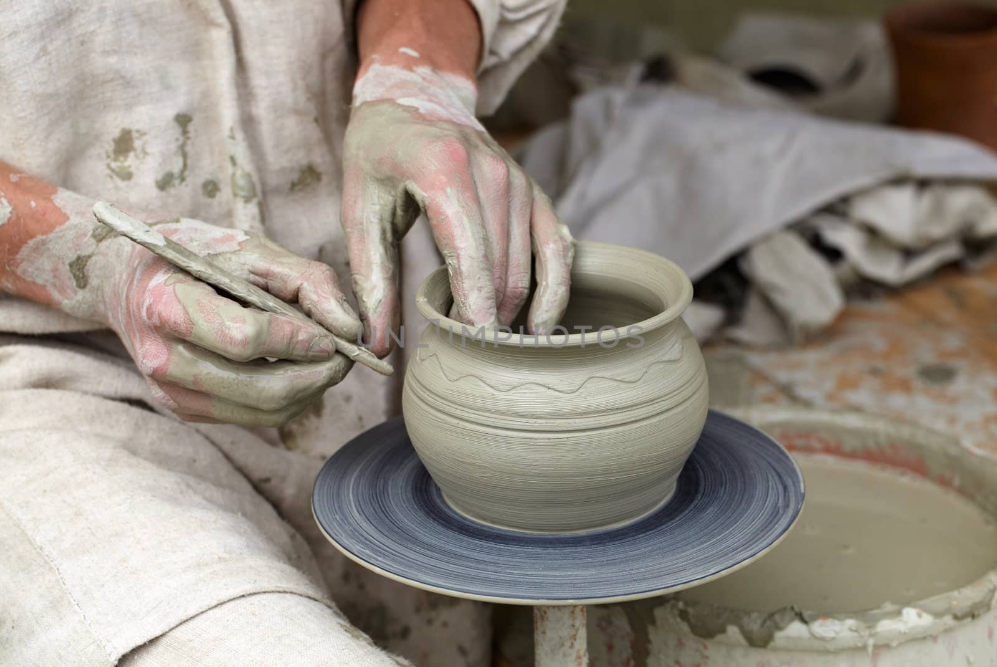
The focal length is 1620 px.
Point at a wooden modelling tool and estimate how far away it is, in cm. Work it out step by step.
Location: (219, 276)
Edge pixels: (94, 207), (393, 372)
Apparent size = √((393 − 94)² + (372 − 207)²) = 342 px
True size ≈ 18.1 cm
Distance = focal length × true size ÷ apparent size = 1620 × 18.1 ÷ 342 = 85.7 cm
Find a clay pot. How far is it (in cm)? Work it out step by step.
Location: (561, 401)
Edge pixels: (424, 460), (693, 341)
Apparent size = √((693 − 424)² + (460 − 341)²) = 294 px
True size ≈ 15.9 cm
Distance = focal length × true size ÷ apparent size = 1620 × 15.9 ÷ 294 = 87.6 cm
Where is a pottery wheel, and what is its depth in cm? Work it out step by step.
Location: (559, 566)
Edge pixels: (320, 527), (795, 518)
Apparent size = √((795 − 320)² + (527 − 518)²) = 475 px
True size ≈ 26.0 cm
Distance = focal length × true size ÷ apparent size = 1620 × 26.0 ÷ 475 = 88.7 cm
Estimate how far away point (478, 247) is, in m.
0.903
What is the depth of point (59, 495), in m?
0.911
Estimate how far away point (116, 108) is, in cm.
100.9
